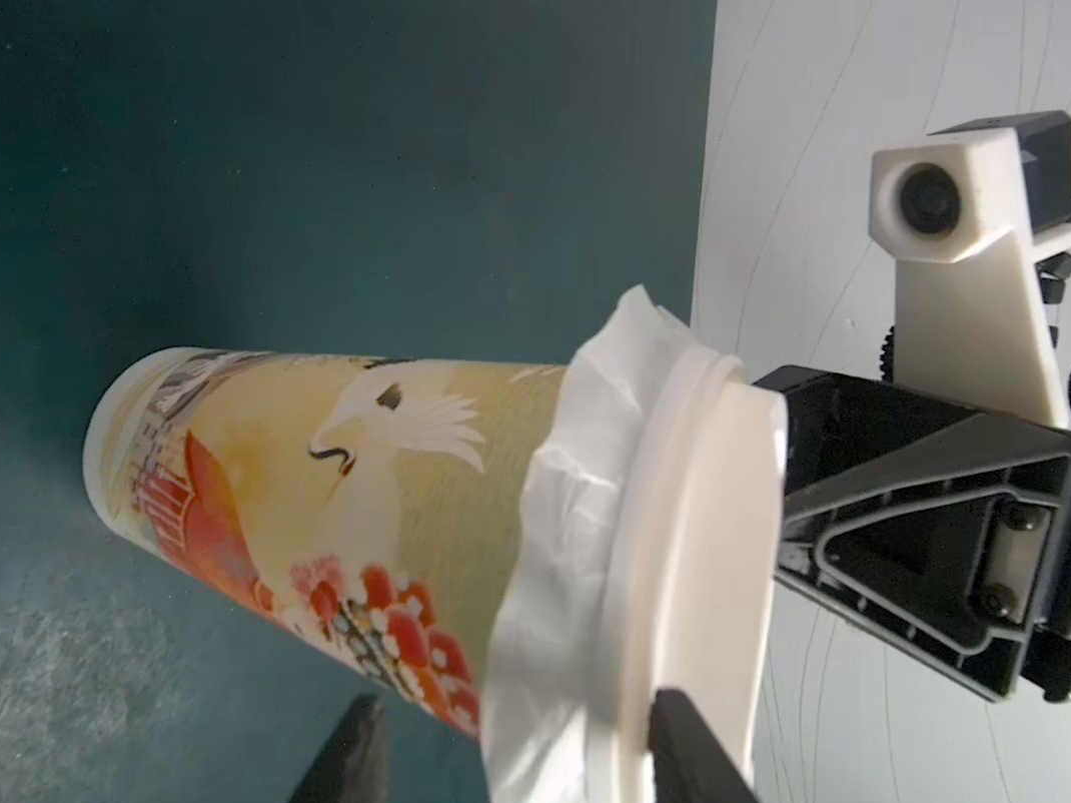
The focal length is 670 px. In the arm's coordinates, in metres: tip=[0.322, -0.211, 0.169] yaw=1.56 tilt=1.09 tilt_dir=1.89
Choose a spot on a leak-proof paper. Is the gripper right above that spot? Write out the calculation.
Leak-proof paper: pixel (548, 608)
Spot straight below the gripper: (522, 743)
Error right in the picture ~ 0.007 m
Error up in the picture ~ 0.016 m
Picture right, in the arm's axes = (cos(yaw), sin(yaw)) = (cos(1.56), sin(1.56)) = (0.011, 1.000)
Picture up, in the arm's axes = (-sin(yaw), cos(yaw)) = (-1.000, 0.011)
Move = error right * picture right + error up * picture up = 0.007 * (0.011, 1.000) + 0.016 * (-1.000, 0.011) = (-0.016, 0.007) m
New position = tip + move = (0.322, -0.211) + (-0.016, 0.007) = (0.306, -0.204) m
Distance to move = sqrt((-0.016)**2 + 0.007**2) = 0.017 m
Lined up (within 0.02 m)? 0.017 < 0.02, so yes
